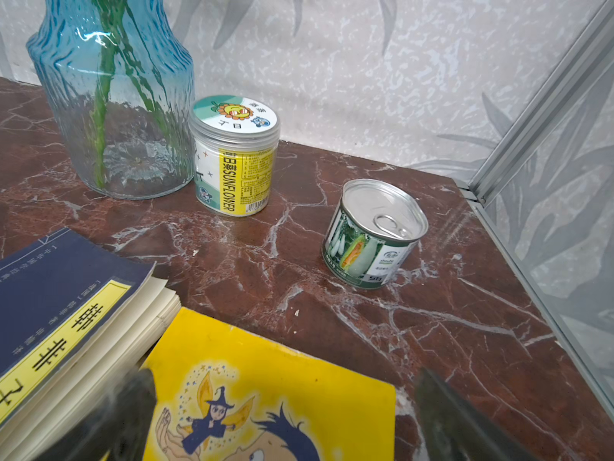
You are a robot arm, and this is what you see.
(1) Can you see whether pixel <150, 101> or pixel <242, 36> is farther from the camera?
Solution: Pixel <242, 36>.
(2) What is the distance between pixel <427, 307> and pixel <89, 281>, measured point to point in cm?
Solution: 27.8 cm.
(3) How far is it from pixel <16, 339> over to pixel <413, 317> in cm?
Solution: 28.3 cm.
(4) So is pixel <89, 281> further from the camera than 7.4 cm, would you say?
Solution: Yes.
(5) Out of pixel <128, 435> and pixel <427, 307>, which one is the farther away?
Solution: Pixel <427, 307>.
